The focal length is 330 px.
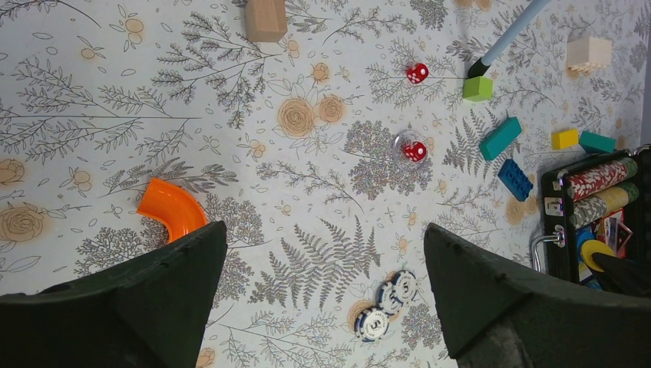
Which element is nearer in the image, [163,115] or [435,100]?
[163,115]

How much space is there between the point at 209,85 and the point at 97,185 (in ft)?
0.413

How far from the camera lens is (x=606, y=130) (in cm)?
59.4

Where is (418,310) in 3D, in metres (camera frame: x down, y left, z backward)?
(0.157, -0.118, -0.422)

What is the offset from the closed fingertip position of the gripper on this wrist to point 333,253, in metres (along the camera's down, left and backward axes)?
(0.054, -0.009, -0.214)

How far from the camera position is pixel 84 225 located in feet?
0.862

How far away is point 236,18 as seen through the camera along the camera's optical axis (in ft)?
1.002

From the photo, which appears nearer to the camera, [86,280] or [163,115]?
[86,280]

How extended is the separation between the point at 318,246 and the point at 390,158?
0.133m

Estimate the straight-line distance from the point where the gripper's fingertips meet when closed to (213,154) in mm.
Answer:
191

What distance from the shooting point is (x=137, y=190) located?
0.278 meters

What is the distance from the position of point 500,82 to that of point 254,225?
1.293 feet

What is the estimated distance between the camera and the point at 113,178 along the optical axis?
27.0 cm

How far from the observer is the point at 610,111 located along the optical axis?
1.960 ft

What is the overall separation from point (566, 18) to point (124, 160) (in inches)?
25.85

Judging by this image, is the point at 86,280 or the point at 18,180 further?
the point at 18,180

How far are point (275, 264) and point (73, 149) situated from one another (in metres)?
0.198

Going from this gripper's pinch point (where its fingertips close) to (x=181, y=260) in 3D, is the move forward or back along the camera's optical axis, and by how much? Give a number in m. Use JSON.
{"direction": "back", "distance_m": 0.045}

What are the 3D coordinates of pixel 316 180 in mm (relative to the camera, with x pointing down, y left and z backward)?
(-7, 11, -350)

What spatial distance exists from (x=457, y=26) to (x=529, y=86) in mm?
163

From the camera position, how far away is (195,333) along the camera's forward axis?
0.115 meters

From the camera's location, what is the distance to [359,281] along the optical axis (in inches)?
14.96

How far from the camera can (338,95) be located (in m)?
0.356

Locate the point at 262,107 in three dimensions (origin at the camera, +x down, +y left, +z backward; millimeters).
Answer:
(-78, 62, -321)

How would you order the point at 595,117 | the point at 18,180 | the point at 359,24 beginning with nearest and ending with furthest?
the point at 18,180 → the point at 359,24 → the point at 595,117

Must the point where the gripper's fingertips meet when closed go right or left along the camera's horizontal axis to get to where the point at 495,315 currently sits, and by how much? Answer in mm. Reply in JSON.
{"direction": "right", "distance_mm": 45}

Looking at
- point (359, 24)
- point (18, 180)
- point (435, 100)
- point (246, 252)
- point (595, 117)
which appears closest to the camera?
point (18, 180)
